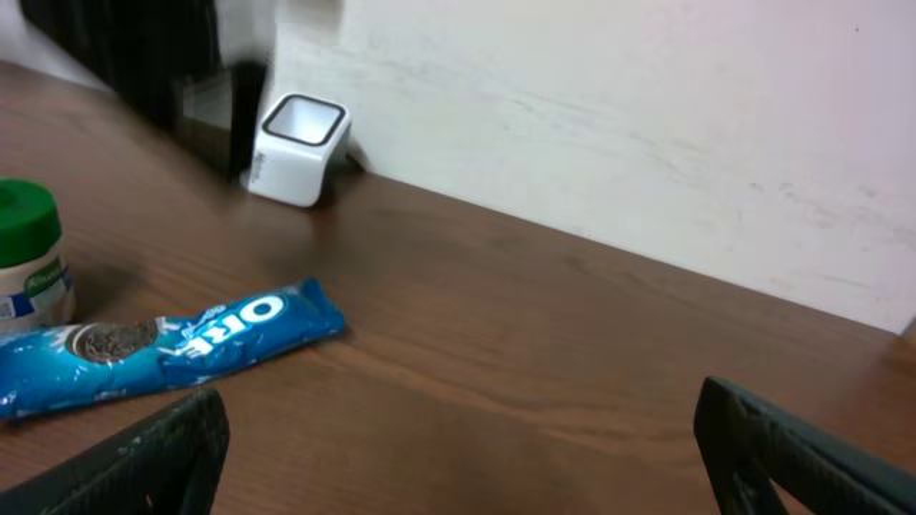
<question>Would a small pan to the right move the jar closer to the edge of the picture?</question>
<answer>yes</answer>
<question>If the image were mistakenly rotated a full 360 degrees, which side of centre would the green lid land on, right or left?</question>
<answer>left</answer>
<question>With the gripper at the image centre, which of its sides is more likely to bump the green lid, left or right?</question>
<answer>left</answer>
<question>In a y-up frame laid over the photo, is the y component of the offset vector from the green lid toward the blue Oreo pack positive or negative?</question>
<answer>negative</answer>
